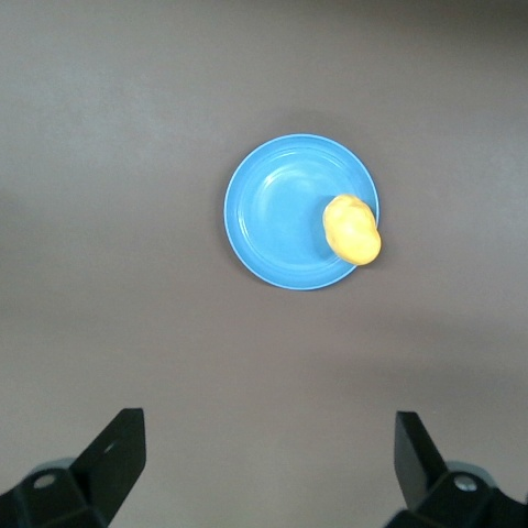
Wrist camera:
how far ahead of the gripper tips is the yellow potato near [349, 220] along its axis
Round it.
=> 36 cm ahead.
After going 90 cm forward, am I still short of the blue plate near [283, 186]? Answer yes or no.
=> No
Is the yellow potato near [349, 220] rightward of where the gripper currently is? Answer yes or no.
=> Yes
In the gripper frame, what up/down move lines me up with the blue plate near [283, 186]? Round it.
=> The up/down move of the end effector in its own frame that lines it up with the blue plate near [283, 186] is 12 cm up.
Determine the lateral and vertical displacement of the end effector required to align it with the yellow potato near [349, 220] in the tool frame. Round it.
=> It's 7 cm right and 7 cm up in the gripper's frame.
